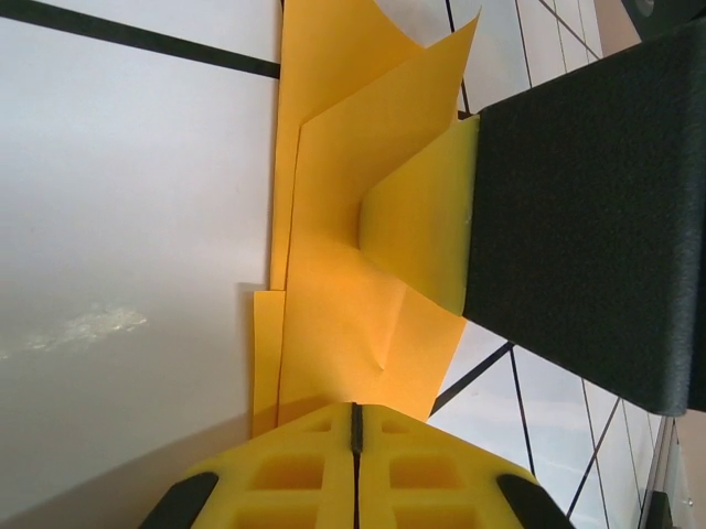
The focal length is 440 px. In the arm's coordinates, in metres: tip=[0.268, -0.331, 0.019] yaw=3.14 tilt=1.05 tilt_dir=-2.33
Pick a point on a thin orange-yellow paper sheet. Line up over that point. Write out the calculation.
Thin orange-yellow paper sheet: pixel (364, 341)
Going straight down, the gripper lands at: (317, 421)
Offset right in the image ≈ 0.013 m
Offset up in the image ≈ 0.019 m
Image right, in the arm's axes = (cos(yaw), sin(yaw)) = (cos(3.14), sin(3.14)) = (-1.000, 0.002)
Image up, in the arm's axes = (-sin(yaw), cos(yaw)) = (-0.002, -1.000)
Move = offset right × image right + offset up × image up = 0.013 × (-1.000, 0.002) + 0.019 × (-0.002, -1.000) = (-0.013, -0.019) m
New position = tip + move = (0.268, -0.331) + (-0.013, -0.019) = (0.255, -0.350) m
Distance to move = √((-0.013)² + (-0.019)²) = 0.023 m
Lined up before moving (within 0.02 m)? 0.023 ≥ 0.02, so no
